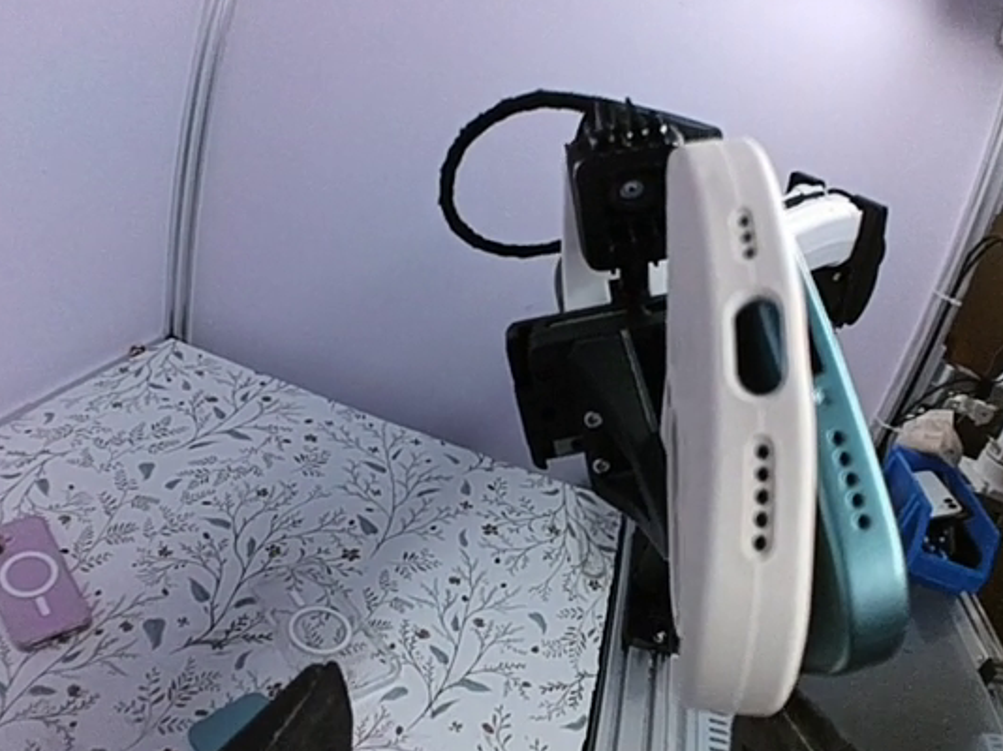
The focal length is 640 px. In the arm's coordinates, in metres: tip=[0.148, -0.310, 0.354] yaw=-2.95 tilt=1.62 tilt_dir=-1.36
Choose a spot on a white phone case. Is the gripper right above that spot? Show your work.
White phone case: at (740, 445)
Going straight down, the gripper lands at: (539, 700)
Error right in the image ≈ 0.006 m
Error up in the image ≈ -0.009 m, after correcting for the viewing angle (in raw pixels, the point is above the landing spot)
Image right, in the arm's axes = (cos(yaw), sin(yaw)) = (cos(-2.95), sin(-2.95)) = (-0.982, -0.190)
Image up, in the arm's axes = (-sin(yaw), cos(yaw)) = (0.190, -0.982)
Move = error right × image right + error up × image up = 0.006 × (-0.982, -0.190) + (-0.009) × (0.190, -0.982) = (-0.008, 0.008) m
Goal = tip + move = (0.148, -0.310) + (-0.008, 0.008) = (0.140, -0.302) m
Length of the move = √((-0.008)² + 0.008²) = 0.011 m
Lined up (within 0.02 m)? 0.011 < 0.02, so yes
